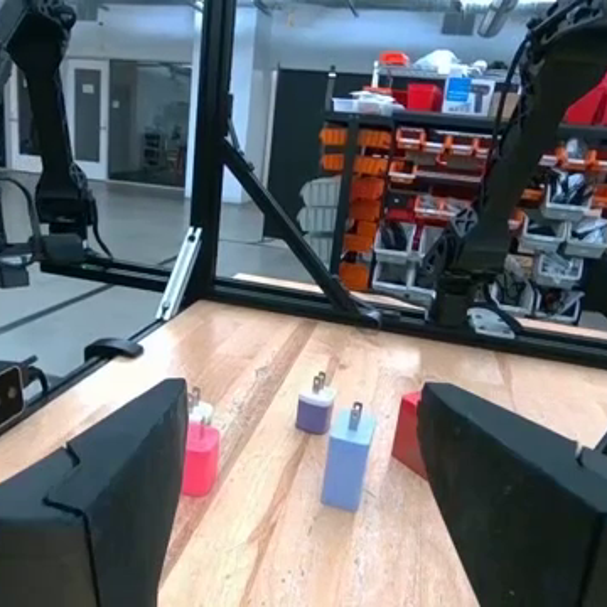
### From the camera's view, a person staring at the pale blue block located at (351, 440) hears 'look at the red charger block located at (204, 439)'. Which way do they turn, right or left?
Left

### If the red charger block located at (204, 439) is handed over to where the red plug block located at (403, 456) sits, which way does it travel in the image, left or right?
Right

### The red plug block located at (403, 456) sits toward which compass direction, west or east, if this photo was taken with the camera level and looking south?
West

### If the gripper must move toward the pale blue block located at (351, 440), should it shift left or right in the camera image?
Right

